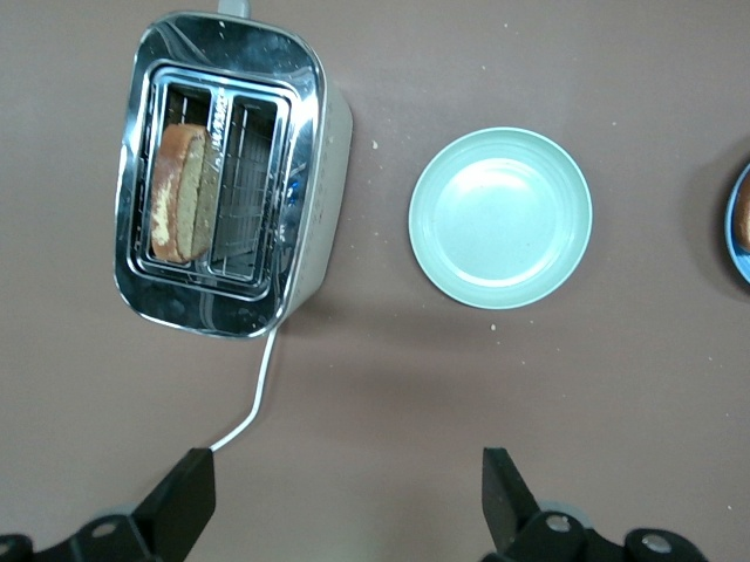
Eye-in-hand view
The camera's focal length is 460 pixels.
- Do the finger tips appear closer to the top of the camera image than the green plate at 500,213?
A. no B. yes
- A. no
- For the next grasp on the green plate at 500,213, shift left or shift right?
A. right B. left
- A. right
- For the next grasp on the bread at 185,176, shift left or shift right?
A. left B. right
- A. left
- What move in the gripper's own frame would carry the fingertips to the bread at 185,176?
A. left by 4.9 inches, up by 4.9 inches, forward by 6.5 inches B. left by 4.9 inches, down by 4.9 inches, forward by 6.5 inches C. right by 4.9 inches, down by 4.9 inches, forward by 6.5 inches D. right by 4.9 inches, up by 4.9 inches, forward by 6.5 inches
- A. left by 4.9 inches, up by 4.9 inches, forward by 6.5 inches
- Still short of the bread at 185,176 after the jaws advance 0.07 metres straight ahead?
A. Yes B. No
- A. Yes
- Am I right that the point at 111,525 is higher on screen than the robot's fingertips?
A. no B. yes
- A. no
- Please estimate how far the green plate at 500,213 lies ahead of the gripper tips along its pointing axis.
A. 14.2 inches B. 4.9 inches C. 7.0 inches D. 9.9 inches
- A. 14.2 inches
